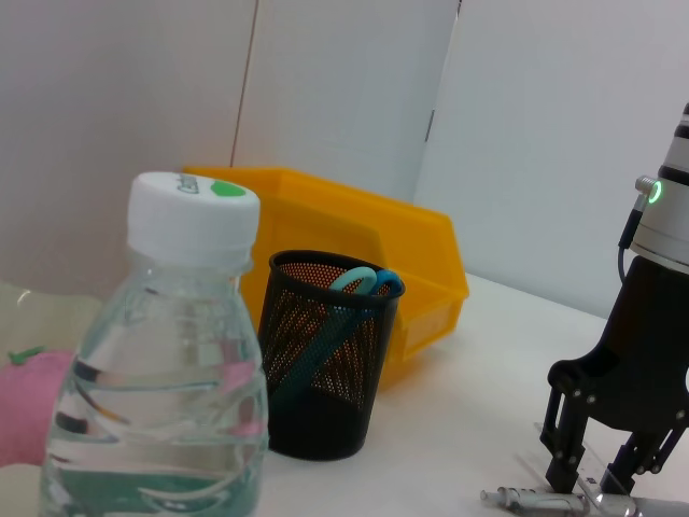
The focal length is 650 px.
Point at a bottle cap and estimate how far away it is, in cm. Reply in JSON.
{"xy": [195, 221], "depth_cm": 15.3}
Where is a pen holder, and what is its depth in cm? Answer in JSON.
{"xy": [324, 338], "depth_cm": 36.4}
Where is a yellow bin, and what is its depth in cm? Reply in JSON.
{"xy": [309, 212], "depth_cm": 47.7}
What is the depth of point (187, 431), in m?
0.163
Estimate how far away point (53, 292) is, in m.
0.469
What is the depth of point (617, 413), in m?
0.343
